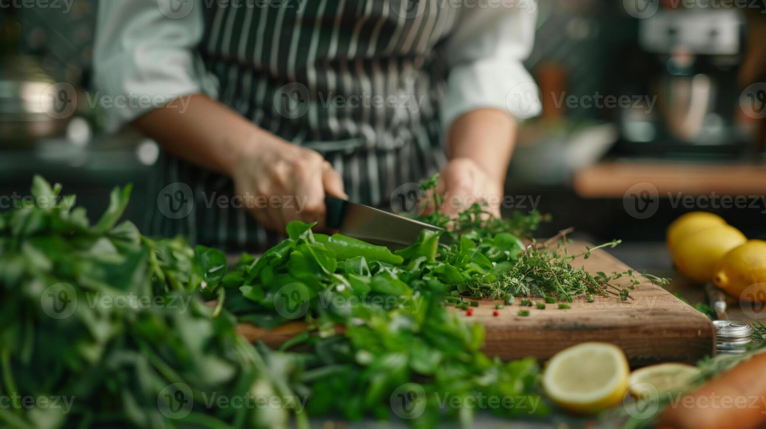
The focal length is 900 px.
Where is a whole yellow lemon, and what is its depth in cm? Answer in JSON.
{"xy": [705, 251], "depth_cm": 86.7}
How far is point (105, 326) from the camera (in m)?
0.58
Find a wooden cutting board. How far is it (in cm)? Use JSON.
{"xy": [578, 323], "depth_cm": 70.1}
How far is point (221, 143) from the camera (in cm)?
93.4
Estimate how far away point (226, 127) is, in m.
0.93
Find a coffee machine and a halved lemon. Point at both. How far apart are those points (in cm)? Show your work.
Coffee machine: at (685, 85), depth ≈ 168.3 cm
Halved lemon: at (587, 377), depth ≈ 63.0 cm
Offset in the image plane ≈ 55.1 cm
Depth offset = 168.3 - 63.0 = 105.3 cm
Distance = √(offset in the image plane² + depth offset²) = √(55.1² + 105.3²) = 118.8 cm
